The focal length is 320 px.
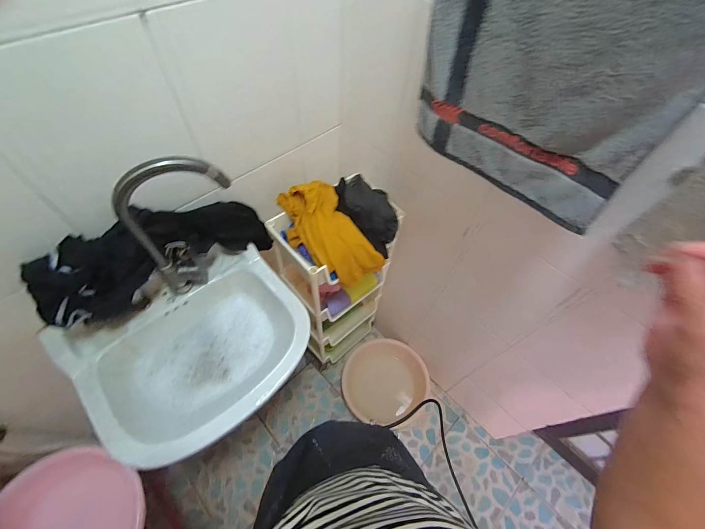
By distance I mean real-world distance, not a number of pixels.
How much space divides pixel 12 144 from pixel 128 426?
0.547m

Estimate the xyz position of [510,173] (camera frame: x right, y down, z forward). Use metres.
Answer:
(0.243, -0.141, 0.488)

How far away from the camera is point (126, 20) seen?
46.8cm

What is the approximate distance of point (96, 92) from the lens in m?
0.519

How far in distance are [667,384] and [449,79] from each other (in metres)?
0.443

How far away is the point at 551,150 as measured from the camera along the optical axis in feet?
1.411

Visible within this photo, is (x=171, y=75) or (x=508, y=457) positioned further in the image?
(x=508, y=457)

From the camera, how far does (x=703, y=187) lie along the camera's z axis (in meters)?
0.389

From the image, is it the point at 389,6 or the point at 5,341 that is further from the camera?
the point at 5,341

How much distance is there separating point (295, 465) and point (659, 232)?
2.005ft

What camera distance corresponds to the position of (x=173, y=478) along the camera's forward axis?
1382 millimetres

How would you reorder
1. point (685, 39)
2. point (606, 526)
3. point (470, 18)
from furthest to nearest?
point (470, 18) → point (606, 526) → point (685, 39)

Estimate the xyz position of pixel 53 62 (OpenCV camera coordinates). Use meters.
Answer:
(-0.438, -0.296, 0.462)

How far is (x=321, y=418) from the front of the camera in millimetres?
1501

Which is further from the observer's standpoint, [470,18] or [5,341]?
[5,341]

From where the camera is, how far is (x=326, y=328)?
1289mm

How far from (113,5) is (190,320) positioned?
641mm

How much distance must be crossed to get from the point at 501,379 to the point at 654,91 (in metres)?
1.061

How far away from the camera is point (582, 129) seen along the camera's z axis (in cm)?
38.8

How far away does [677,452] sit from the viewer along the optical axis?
0.900ft

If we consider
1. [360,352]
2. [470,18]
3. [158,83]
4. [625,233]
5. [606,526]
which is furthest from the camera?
[360,352]

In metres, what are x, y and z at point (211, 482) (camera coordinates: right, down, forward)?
(-0.635, 0.982, 1.422)

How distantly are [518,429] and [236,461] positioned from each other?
1.247m
